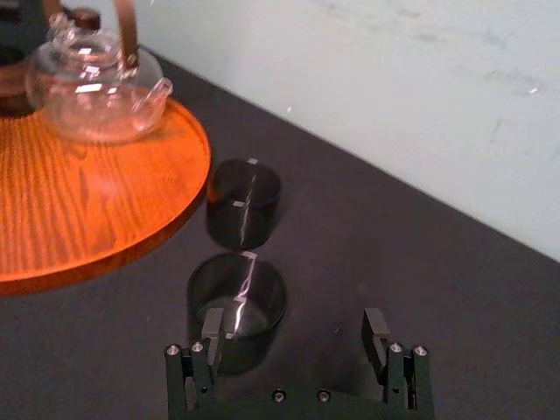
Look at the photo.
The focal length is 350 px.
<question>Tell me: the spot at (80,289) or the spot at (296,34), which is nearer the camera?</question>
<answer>the spot at (80,289)</answer>
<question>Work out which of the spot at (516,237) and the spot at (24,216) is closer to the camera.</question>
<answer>the spot at (24,216)</answer>
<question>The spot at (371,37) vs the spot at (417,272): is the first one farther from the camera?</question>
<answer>yes</answer>
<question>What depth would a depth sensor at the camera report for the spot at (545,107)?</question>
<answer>34.0 cm</answer>
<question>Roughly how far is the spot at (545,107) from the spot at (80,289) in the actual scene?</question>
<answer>45.5 cm</answer>
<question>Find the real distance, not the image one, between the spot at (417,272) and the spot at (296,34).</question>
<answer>33.1 cm</answer>
